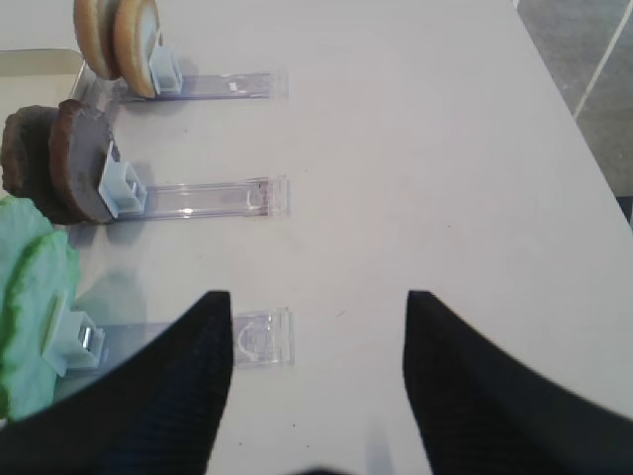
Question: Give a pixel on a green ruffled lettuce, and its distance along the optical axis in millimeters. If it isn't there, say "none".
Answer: <31, 307>, 252 mm

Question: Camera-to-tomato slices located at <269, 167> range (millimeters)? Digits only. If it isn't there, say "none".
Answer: none

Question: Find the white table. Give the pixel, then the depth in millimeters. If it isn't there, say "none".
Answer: <435, 147>, 439 mm

